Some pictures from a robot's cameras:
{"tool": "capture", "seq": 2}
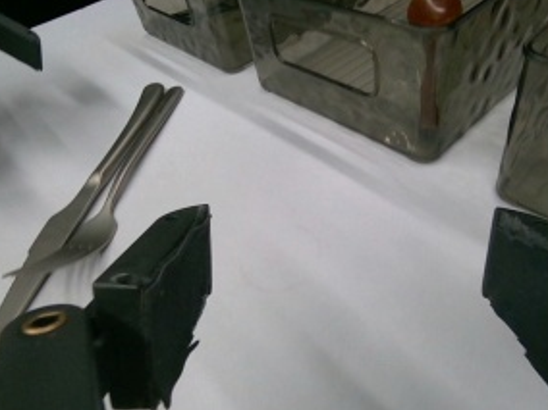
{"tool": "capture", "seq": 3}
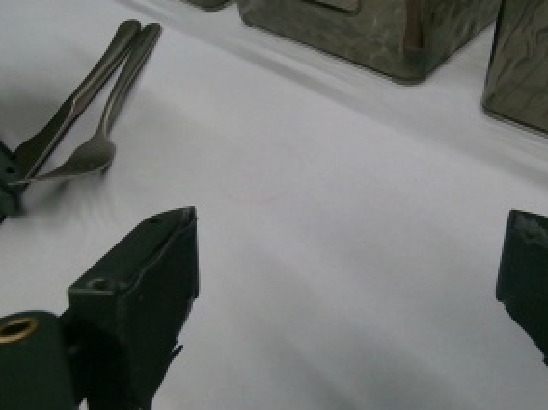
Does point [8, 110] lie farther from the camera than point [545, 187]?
Yes
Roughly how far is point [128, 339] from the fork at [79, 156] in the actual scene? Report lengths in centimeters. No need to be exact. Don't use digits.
Eighteen centimetres
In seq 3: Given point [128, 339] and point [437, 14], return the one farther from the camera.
Point [437, 14]
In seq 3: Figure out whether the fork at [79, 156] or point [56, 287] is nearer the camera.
Point [56, 287]
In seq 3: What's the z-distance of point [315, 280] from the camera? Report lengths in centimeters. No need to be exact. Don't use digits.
Fifteen centimetres
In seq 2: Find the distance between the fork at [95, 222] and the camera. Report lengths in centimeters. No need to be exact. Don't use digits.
Twenty-four centimetres
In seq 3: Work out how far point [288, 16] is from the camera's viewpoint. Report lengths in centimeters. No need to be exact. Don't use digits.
Twenty-five centimetres
